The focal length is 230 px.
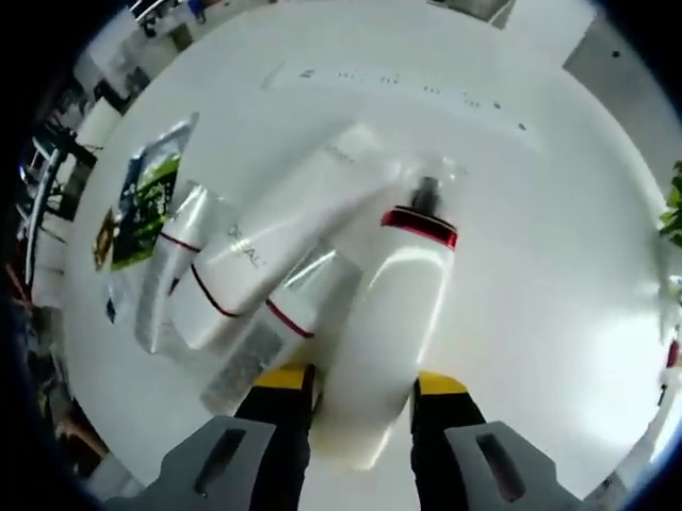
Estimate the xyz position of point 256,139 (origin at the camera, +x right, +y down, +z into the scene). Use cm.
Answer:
(-8.1, -10.3, 14.9)

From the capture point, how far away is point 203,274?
10.3 cm

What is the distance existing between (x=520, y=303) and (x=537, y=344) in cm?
3.9

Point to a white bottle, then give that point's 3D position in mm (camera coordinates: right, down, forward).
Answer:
(389,319), at (14, 22, 92)

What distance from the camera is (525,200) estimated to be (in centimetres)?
14.0

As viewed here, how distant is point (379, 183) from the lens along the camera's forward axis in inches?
5.53

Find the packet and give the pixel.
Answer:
(140,202)

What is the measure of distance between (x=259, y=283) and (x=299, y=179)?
0.065m

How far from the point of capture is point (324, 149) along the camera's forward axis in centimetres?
14.2

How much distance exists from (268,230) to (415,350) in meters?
0.092

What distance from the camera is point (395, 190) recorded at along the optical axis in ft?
0.459

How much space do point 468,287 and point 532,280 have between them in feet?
0.196

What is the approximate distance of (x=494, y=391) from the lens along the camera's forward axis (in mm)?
117

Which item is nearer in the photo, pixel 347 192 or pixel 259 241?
pixel 259 241

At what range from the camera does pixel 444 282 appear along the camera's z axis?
3.80 inches

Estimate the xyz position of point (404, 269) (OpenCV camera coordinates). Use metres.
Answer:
(0.021, 0.001, 0.095)

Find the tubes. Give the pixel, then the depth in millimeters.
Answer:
[250,261], 106 millimeters

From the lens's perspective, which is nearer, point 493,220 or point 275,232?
point 275,232

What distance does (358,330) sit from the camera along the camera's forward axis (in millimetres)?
93
